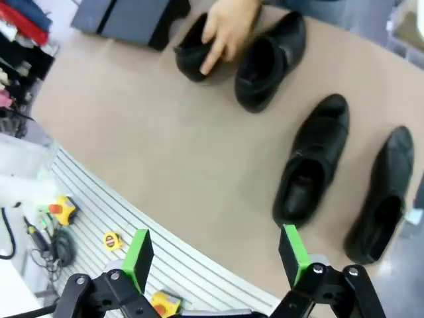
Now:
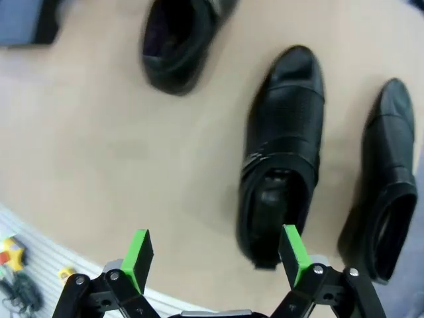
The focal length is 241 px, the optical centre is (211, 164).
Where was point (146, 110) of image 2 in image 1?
[227, 118]
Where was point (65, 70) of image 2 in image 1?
[170, 75]
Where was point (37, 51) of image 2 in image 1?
[146, 54]
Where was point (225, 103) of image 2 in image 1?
[282, 124]
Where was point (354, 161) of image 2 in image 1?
[364, 182]
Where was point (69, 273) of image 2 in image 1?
[114, 236]
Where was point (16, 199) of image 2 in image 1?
[98, 159]
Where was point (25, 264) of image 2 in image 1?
[72, 221]
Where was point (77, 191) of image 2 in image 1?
[159, 162]
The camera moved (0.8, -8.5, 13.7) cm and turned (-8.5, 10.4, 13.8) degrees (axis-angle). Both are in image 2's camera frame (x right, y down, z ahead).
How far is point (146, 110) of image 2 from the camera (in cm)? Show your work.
Same point in image 1: (227, 118)
Lens distortion: small
Without the rotation = (227, 118) rotated by (8.5, -10.4, -13.8) degrees = (167, 82)
Shift in y = 82 − 110 = -28 px
Pixels from centre = 82 − 164 = -82 px
Depth = (focal length × move down − pixels from centre × move ahead) / shift = (241 × (-8.5) − (-82) × 13.7) / (-28) = (-2048.5 − (-1123.4)) / (-28) = -925.1 / (-28) = 33.0 cm
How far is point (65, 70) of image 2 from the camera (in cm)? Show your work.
Same point in image 1: (170, 75)
Lens distortion: too large to triangulate
Depth by eye ≈ 35.4 cm
